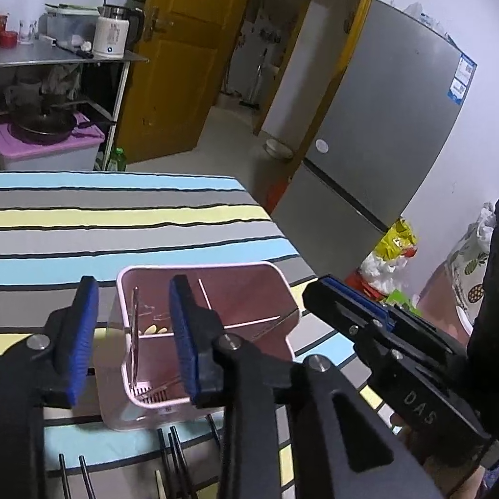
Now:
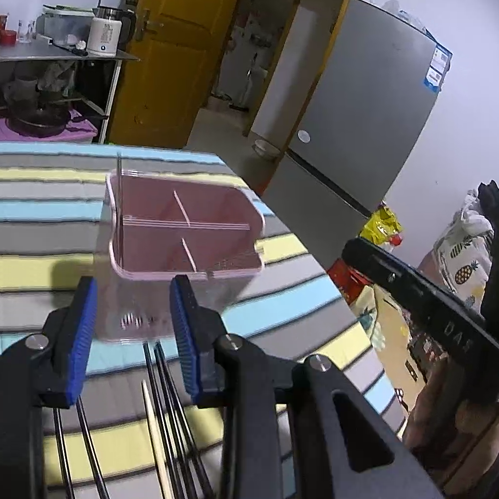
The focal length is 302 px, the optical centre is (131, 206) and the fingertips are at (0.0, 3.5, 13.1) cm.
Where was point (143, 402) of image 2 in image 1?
[156, 489]
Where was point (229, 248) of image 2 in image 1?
[258, 336]
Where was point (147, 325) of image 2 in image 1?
[162, 411]
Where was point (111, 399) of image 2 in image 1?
[123, 488]
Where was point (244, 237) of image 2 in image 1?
[273, 327]
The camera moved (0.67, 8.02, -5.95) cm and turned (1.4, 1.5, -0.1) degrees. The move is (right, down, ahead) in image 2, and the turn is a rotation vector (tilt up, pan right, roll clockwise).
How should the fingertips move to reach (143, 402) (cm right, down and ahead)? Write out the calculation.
In image 1: (156, 489)
Lens distortion: too large to triangulate
Depth ≈ 23.9 cm
Right of the camera ≈ 1.1 cm
Down from the camera ≈ 18.3 cm
From the fingertips = (right, down, depth) − fingertips = (1.1, 18.3, 23.9) − (0.0, 3.5, 13.1) = (1.1, 14.8, 10.8) cm
Between the fingers? no
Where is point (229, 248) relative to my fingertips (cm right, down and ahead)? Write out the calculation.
In image 1: (258, 336)
Lens distortion: too large to triangulate
Depth ≈ 29.1 cm
Right of the camera ≈ 9.9 cm
Down from the camera ≈ 4.2 cm
From the fingertips = (right, down, depth) − fingertips = (9.9, 4.2, 29.1) − (0.0, 3.5, 13.1) = (9.9, 0.7, 16.0) cm
Between the fingers? no
